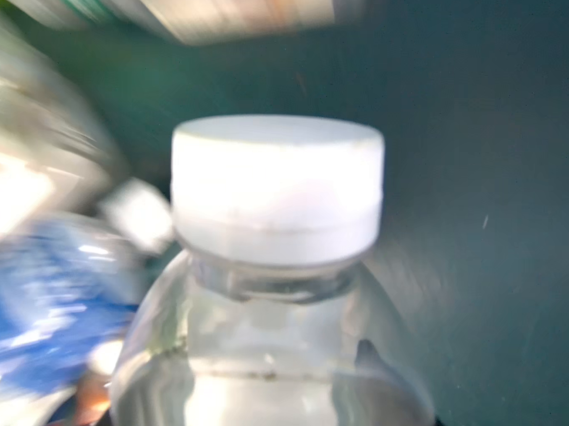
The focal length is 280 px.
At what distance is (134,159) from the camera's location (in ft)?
0.515

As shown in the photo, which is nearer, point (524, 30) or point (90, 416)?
point (90, 416)

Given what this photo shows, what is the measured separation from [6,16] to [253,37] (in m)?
0.153

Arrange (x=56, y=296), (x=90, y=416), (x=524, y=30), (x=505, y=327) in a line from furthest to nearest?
(x=505, y=327) > (x=524, y=30) > (x=56, y=296) > (x=90, y=416)

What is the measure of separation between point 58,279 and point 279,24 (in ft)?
0.483

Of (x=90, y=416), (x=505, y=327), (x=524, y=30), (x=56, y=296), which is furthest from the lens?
(x=505, y=327)

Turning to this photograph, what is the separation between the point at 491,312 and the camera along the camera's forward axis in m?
0.160

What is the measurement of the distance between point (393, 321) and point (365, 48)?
5.32 inches

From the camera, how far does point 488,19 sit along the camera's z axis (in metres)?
0.133

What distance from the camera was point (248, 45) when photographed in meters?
0.141

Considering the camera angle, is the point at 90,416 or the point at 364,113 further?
the point at 364,113

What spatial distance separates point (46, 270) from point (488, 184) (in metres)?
0.200

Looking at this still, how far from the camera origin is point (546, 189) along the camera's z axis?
146 mm

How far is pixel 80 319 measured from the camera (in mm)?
106

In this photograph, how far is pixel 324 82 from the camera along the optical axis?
0.467ft

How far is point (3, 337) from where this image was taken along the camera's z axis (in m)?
0.094

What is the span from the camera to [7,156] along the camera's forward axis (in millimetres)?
112

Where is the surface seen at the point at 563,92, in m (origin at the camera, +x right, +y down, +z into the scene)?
(0.123, -0.051, 0.137)

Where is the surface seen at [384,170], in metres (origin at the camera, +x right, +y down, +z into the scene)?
(0.050, -0.021, 0.149)

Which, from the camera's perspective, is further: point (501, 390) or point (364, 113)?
point (501, 390)

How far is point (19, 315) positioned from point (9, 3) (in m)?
0.173

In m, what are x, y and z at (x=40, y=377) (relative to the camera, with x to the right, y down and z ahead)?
(-0.096, 0.061, 0.105)

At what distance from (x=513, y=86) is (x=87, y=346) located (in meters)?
0.217
